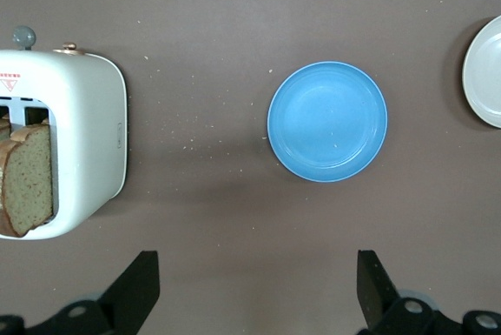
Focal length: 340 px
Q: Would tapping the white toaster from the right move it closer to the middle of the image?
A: no
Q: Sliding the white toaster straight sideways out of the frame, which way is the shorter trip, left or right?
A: left
